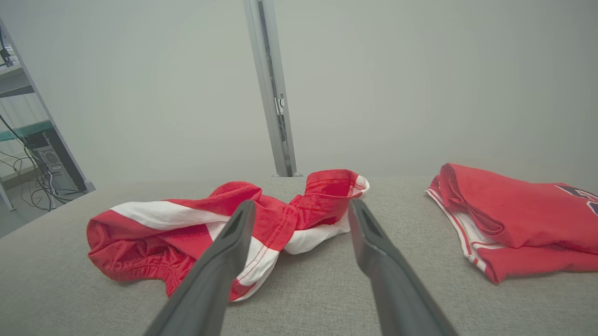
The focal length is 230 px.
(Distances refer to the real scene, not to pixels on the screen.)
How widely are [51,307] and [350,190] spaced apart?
367mm

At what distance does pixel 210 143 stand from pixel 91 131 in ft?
1.818

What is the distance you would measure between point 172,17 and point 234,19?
0.198 metres

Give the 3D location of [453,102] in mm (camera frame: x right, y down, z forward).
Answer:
(410, -221, 604)

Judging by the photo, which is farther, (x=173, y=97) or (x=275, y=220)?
(x=173, y=97)

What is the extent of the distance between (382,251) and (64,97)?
131.7 centimetres

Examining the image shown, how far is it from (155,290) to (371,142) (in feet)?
2.126

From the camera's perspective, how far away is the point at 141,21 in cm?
68.5

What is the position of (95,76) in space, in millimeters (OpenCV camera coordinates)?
(-735, -398, 809)

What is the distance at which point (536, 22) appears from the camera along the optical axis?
482mm

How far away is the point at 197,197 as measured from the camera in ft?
1.444

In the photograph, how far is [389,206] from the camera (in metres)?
0.335

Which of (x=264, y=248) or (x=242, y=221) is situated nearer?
(x=242, y=221)

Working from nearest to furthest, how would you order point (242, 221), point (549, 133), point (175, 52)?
point (242, 221) < point (549, 133) < point (175, 52)

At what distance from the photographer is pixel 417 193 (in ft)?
1.204

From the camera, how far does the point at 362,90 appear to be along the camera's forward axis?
64.8 cm

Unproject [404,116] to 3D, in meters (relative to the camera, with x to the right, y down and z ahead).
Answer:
(0.298, -0.197, 0.651)

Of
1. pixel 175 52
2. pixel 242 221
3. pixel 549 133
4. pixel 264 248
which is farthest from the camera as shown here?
pixel 175 52

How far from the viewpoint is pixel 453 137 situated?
64.4 cm

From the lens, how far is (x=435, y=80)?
0.591 m

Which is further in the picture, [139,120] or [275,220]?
[139,120]

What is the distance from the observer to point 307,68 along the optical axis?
0.659 m

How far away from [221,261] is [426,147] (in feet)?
2.409
